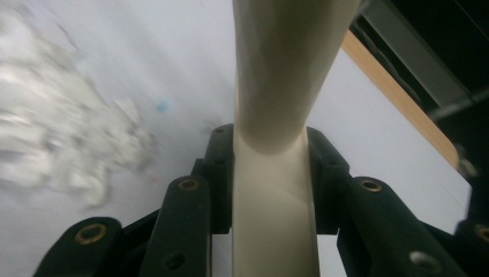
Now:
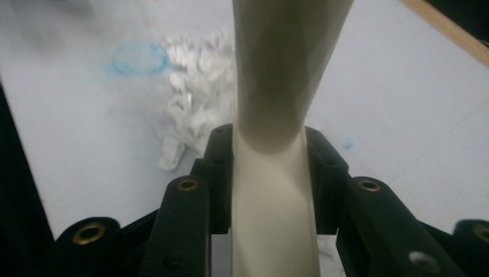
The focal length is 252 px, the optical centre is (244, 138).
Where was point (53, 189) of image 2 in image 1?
out of view
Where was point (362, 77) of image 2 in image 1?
[190, 28]
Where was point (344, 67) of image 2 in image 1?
[168, 15]
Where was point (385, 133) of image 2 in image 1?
[208, 90]
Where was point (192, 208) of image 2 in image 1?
on the gripper
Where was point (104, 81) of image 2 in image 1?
out of view
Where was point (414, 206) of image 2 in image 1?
hidden
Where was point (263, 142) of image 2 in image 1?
moved
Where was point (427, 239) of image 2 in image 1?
on the gripper
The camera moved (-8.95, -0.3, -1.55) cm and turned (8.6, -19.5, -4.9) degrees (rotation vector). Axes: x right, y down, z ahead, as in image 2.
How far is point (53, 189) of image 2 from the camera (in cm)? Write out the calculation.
Same point in image 1: out of view, so can't triangulate
Depth ≈ 16.6 cm
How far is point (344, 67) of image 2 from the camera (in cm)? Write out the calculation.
Same point in image 1: (168, 15)
Lens distortion: small
Without the rotation = (168, 15) rotated by (-8.6, 19.5, 4.9) degrees = (266, 61)
Parallax in x = 266 - 344 = -78 px
Pixels from centre = 266 - 244 = 22 px
Depth = (focal length · move right - pixels from centre · move ahead) / parallax = (252 · (-8.95) - 22 · (-1.55)) / (-78) = (-2255.4 - (-34.1)) / (-78) = -2221.3 / (-78) = 28.5 cm
